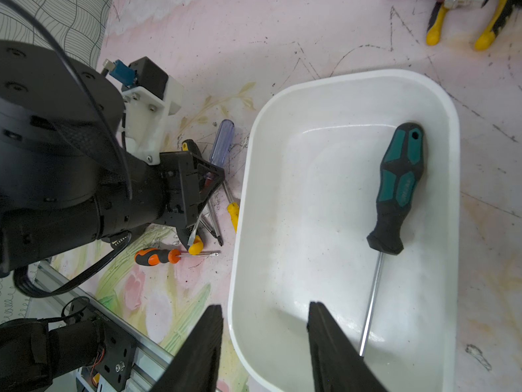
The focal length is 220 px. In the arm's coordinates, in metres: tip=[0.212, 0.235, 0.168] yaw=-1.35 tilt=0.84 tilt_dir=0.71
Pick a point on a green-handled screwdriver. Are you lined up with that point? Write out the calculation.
Green-handled screwdriver: at (399, 187)
Going straight down, the gripper lands at: (334, 277)
Offset right in the picture ≈ 0.065 m
Offset up in the picture ≈ 0.074 m
Picture right, in the arm's axes = (cos(yaw), sin(yaw)) = (cos(-1.35), sin(-1.35)) = (0.219, -0.976)
Picture up, in the arm's axes = (-sin(yaw), cos(yaw)) = (0.976, 0.219)
Move = offset right · picture right + offset up · picture up = 0.065 · (0.219, -0.976) + 0.074 · (0.976, 0.219) = (0.086, -0.047) m
Target = tip + move = (0.212, 0.235) + (0.086, -0.047) = (0.298, 0.188) m
Distance to move = √(0.086² + (-0.047)²) = 0.098 m
Lined up (within 0.02 m)? 0.098 ≥ 0.02, so no
